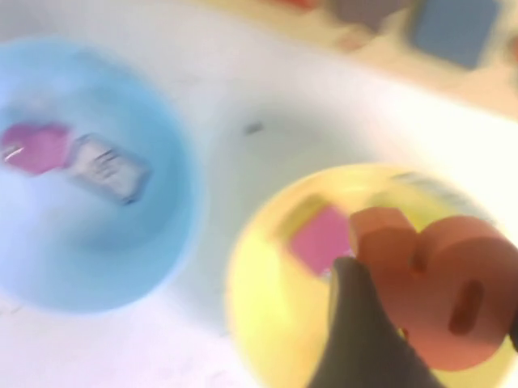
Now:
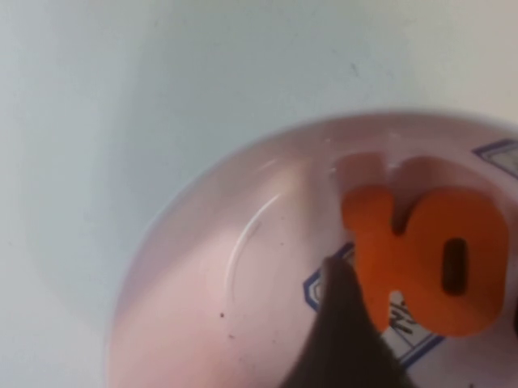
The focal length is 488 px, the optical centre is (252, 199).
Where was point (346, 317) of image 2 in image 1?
on the gripper
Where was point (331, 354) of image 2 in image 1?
on the gripper
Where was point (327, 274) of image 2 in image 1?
on the gripper
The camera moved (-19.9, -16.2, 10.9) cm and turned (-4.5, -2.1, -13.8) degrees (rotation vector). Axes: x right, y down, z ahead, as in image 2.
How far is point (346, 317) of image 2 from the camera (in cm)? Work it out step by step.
Same point in image 1: it moves with the camera, so can't triangulate
Depth by eye ≈ 8.4 cm
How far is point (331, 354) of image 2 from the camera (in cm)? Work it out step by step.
Same point in image 1: it moves with the camera, so can't triangulate
Depth by eye ≈ 7.2 cm
